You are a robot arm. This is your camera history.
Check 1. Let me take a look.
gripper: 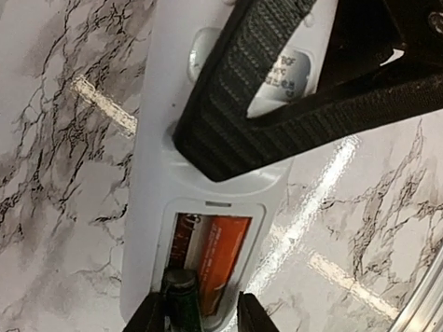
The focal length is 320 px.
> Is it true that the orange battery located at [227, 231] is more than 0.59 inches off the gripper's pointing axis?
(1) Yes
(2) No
(1)
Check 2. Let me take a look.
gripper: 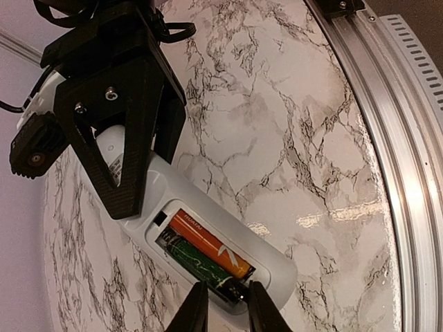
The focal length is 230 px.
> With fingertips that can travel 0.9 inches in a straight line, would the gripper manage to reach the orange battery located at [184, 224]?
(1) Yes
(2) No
(2)
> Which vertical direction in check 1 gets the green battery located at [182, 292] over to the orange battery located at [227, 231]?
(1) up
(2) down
(1)
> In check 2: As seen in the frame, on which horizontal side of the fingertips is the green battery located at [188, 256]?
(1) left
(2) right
(1)
